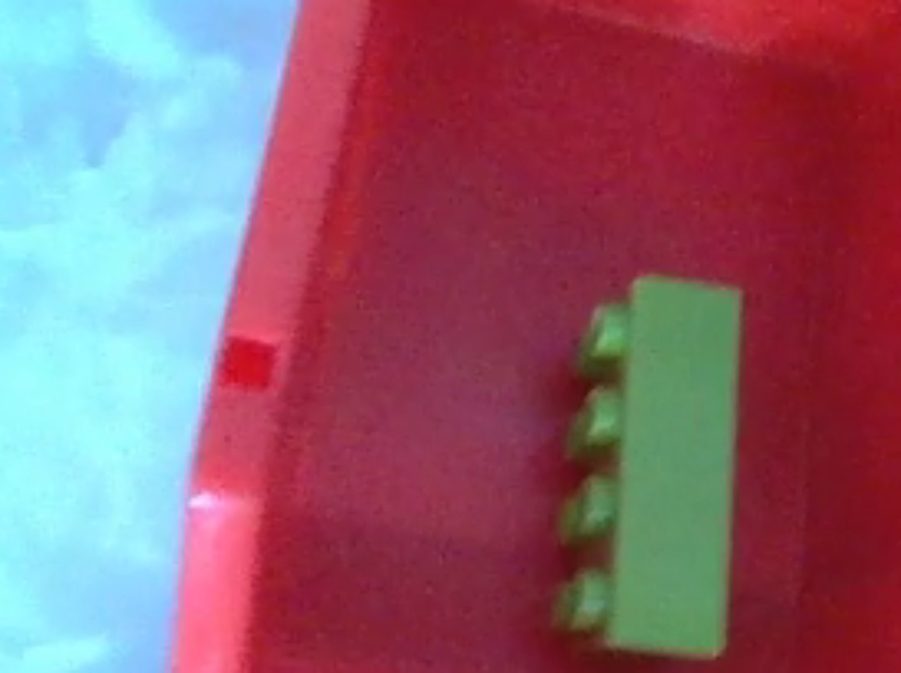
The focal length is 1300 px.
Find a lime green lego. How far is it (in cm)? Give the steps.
Location: (648, 516)
Endpoints: (638, 651), (657, 279)
Size in the image = √((657 − 638)² + (651 − 279)²) = 372 px
True size ≈ 6.4 cm
Distance = focal length × true size ÷ size in the image = 1300 × 6.4 ÷ 372 = 22.4 cm
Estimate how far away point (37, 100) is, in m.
0.247
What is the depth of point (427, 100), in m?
0.259
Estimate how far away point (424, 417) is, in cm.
24.3
